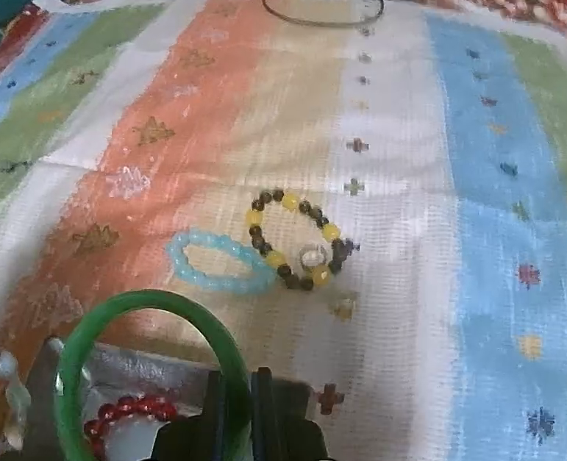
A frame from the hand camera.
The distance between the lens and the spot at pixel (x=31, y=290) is 28.7 centimeters.
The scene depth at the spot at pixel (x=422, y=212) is 33.1 centimeters.
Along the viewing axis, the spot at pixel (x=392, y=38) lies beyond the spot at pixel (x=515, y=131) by 11.8 centimeters.
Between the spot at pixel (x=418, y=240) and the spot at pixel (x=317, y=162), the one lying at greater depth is the spot at pixel (x=317, y=162).
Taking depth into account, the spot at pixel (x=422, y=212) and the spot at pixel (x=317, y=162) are 9.7 centimeters apart.
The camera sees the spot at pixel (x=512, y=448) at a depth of 21.5 centimeters.
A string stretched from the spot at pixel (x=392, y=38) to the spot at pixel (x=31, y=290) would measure 48.6 centimeters.
